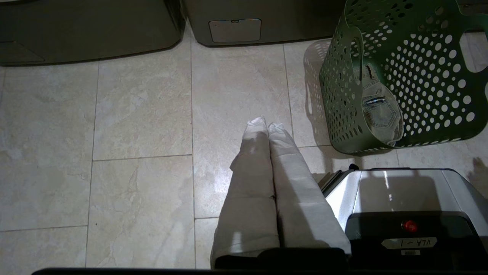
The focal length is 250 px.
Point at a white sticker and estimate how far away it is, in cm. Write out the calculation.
Pixel: (407, 243)
Edge pixels: (381, 244), (436, 242)
Apparent span = √((436 - 381)² + (244 - 242)²) = 55 px
True span ≈ 11.5 cm
Distance from the camera = focal length × true span / apparent span = 250 × 11.5 / 55 = 52.3 cm
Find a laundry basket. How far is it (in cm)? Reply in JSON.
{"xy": [397, 35], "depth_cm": 72.0}
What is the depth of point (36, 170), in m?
0.807
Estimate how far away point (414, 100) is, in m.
0.696
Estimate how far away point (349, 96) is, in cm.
56.9
